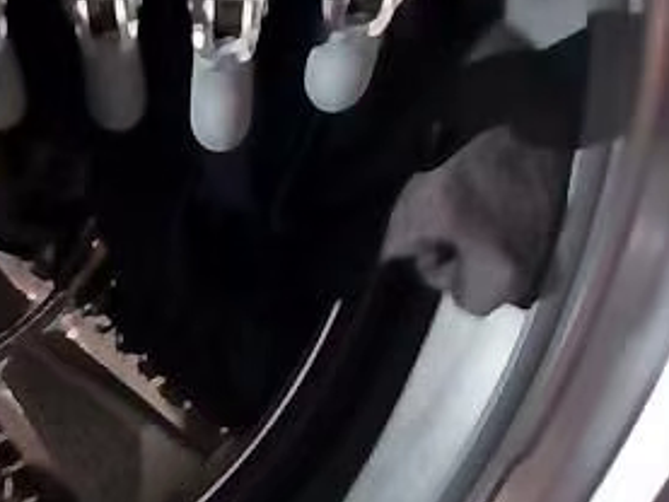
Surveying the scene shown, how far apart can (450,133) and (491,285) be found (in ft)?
0.17

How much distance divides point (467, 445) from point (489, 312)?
4.9 centimetres

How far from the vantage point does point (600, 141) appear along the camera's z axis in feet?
0.86

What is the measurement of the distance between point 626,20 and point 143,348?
1.050 feet

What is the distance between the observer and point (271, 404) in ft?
1.18

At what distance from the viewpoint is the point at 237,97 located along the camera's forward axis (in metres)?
0.17

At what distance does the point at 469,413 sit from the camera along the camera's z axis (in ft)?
0.95

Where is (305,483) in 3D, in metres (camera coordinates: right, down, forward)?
(-0.012, 0.097, 0.320)

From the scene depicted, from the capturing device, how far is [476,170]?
0.26 m

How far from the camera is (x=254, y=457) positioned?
35.1 centimetres

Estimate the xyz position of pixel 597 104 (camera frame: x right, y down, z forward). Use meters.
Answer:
(0.073, -0.042, 0.257)

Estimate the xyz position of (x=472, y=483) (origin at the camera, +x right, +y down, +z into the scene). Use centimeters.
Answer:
(4.6, 8.2, 28.6)

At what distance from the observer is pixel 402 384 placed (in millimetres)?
306

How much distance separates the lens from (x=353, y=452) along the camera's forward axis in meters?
0.31

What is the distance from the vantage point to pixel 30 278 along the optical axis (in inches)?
23.93
